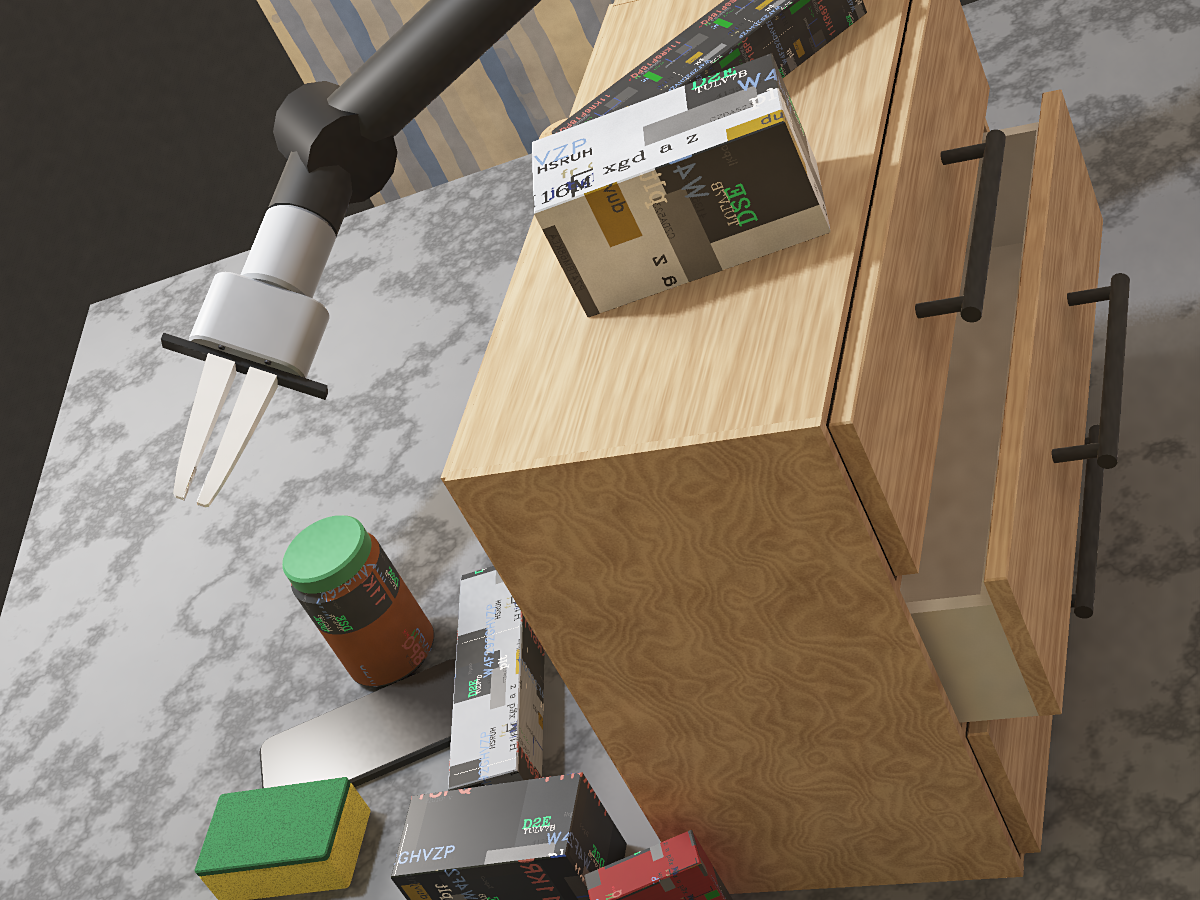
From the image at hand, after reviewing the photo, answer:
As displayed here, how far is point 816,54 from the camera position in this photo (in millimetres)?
1290

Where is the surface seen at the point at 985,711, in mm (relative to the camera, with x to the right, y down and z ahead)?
(203, 138, 1195)

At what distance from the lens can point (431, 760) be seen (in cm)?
152.5

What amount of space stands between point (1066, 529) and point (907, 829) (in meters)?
0.189

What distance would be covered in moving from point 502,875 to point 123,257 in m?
2.885

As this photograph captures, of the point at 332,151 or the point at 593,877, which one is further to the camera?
the point at 332,151

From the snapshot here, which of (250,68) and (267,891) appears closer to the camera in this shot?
(267,891)

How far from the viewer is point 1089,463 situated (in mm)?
1390

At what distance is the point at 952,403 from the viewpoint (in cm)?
138.6

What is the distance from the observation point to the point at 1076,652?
137.4 centimetres

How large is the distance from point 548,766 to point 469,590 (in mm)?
155

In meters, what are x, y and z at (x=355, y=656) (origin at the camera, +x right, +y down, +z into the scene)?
(-0.169, 0.143, 1.571)

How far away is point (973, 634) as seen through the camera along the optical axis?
1.154 metres

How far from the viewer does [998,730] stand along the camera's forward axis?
1223 mm

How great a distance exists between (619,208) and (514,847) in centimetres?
40.7

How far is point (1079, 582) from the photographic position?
1.323 m

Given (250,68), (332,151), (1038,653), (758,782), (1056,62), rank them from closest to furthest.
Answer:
(1038,653) → (758,782) → (332,151) → (1056,62) → (250,68)
